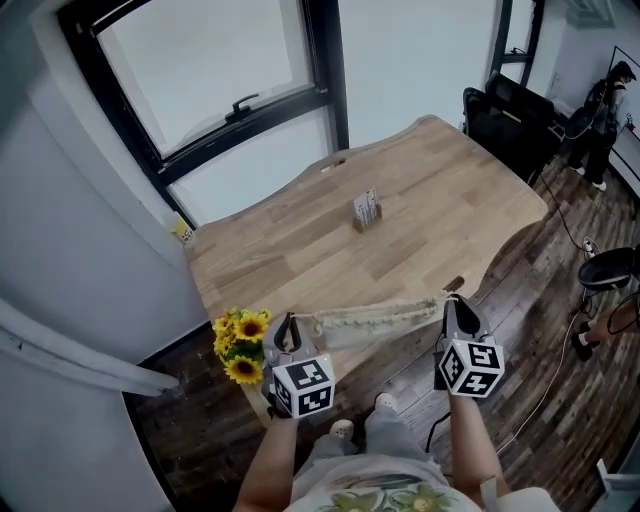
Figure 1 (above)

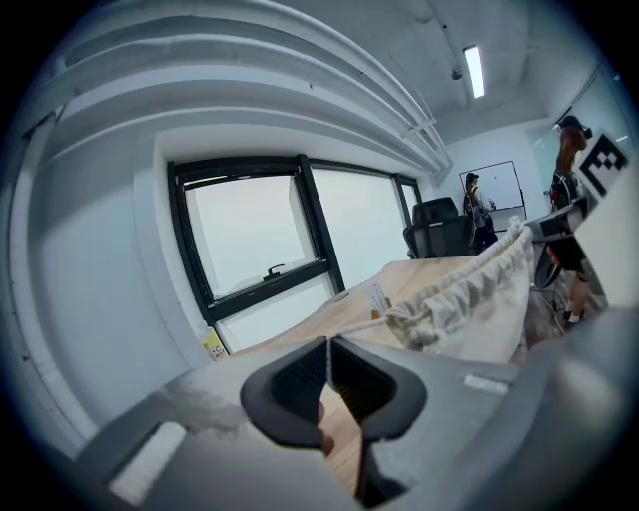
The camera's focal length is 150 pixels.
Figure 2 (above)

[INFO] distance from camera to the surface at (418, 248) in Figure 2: 108.9 cm
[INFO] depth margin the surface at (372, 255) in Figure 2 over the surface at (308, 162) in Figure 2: 48.4 cm
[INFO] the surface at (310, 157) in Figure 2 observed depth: 112.1 cm
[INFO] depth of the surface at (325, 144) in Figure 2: 97.1 cm
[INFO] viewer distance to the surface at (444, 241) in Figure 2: 93.7 cm
